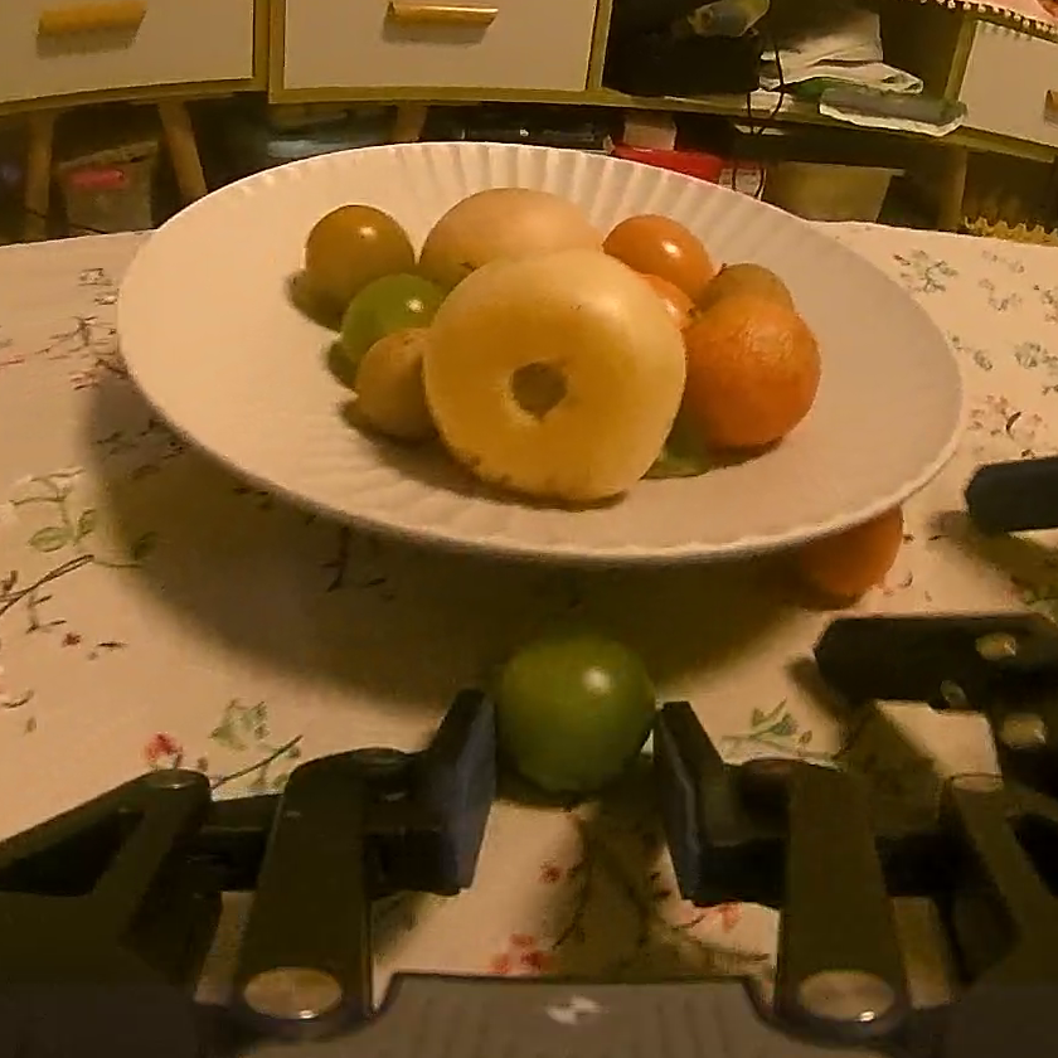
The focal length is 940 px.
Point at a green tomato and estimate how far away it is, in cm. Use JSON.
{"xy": [576, 703], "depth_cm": 14.9}
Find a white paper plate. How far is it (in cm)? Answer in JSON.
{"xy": [212, 334], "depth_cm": 21.1}
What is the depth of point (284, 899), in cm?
7.3
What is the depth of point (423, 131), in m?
1.09
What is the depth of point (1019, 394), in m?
0.30
